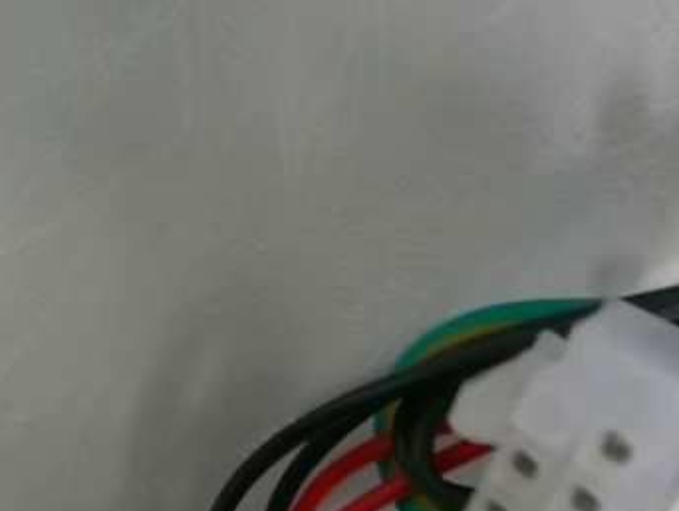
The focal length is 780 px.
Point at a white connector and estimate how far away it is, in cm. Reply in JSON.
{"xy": [580, 446], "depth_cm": 6.6}
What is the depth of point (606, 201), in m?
0.077
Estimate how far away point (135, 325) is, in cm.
8.0
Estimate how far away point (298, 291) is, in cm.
8.0
